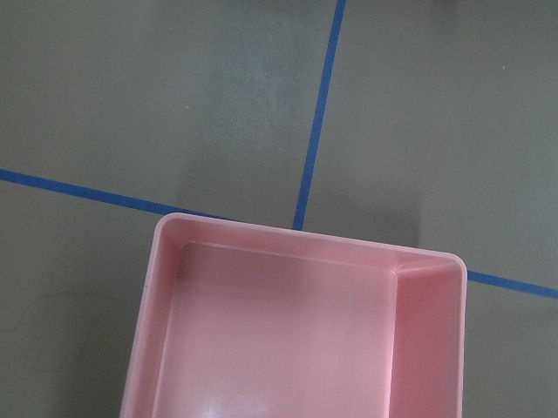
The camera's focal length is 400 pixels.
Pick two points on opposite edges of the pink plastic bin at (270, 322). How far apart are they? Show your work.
Actual size ≈ 24.6 cm
Edge pixels: (139, 315), (463, 327)
Size in pixels = √((463 − 139)² + (327 − 315)²) = 324 px
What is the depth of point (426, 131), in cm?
45.5
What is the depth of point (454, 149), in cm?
45.7
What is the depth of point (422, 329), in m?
0.364
